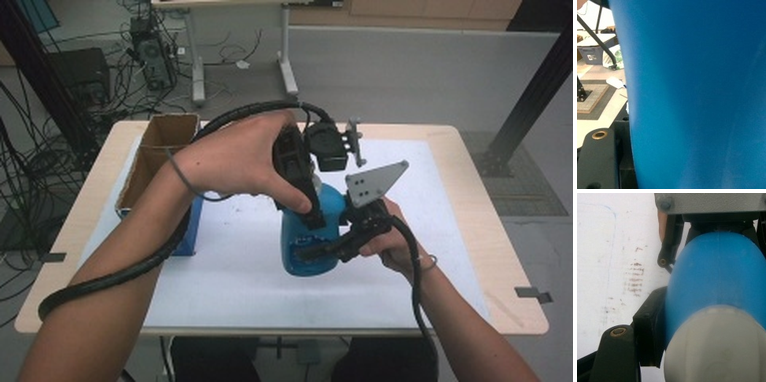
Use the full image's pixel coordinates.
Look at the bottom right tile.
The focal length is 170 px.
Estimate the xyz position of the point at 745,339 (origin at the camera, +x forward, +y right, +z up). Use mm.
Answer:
(49, 23, -16)

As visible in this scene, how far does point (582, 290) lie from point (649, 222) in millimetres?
212

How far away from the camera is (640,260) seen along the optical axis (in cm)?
38.3

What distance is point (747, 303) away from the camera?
5.7cm

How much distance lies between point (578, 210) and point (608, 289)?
18.7 cm

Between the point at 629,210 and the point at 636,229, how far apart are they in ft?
0.145

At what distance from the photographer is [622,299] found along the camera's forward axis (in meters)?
0.393

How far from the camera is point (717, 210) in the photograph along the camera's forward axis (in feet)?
0.291

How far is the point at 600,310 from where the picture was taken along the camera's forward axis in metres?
0.405

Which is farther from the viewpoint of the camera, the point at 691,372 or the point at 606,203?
the point at 606,203

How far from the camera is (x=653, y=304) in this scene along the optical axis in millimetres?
81

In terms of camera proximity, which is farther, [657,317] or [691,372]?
[657,317]

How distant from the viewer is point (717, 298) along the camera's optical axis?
0.192 ft

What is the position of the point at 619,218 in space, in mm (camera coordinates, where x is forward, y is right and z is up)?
(392, -112, 150)

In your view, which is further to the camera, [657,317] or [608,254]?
[608,254]

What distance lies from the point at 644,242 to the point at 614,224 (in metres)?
0.080

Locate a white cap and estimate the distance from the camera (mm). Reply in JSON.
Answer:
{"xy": [723, 346], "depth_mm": 50}

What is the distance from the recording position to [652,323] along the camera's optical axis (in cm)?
7.0
